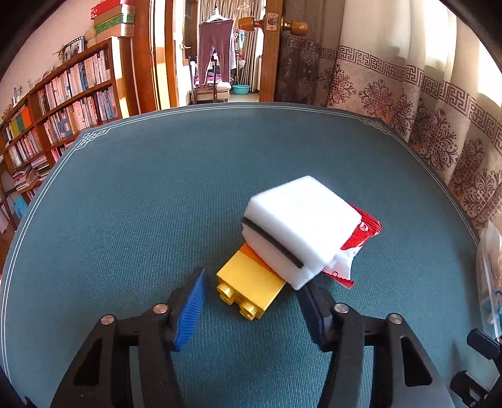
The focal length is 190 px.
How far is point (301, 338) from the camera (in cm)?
10.4
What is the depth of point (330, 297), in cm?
8.5
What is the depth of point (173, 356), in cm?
9.2
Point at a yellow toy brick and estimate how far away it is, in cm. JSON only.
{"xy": [249, 287], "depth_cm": 9.7}
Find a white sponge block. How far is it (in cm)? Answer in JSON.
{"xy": [298, 229], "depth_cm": 8.4}
